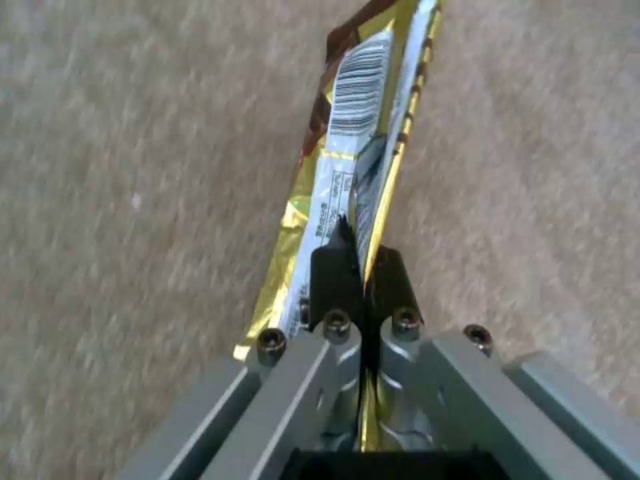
**From where this photo was taken, how far away is the spot at pixel (x=332, y=95) in inches?**
5.3 inches.

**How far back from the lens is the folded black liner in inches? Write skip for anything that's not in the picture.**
skip

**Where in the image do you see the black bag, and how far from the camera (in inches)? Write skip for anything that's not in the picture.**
skip

**distance camera the wrapper
Report lengths in inches. Write skip for anything that's not in the picture.**
5.0 inches.

**What is the depth value of the carpet @ (x=133, y=167) in inches? Write skip for anything that's not in the picture.**
4.7 inches.

**How far does the spot at pixel (x=95, y=156) sit from the spot at pixel (x=245, y=273) in inches?**
2.4 inches.

